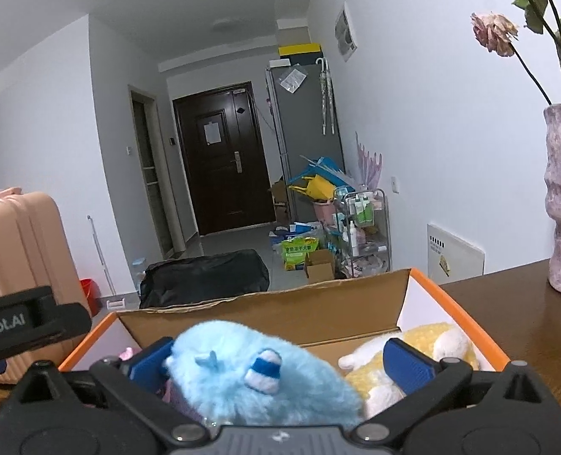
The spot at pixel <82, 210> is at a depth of 2.33m.
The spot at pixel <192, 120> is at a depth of 4.35m.
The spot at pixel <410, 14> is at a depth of 0.95m.
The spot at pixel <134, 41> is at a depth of 2.97m.
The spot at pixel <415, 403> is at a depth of 0.06m.
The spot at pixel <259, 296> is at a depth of 0.30m.
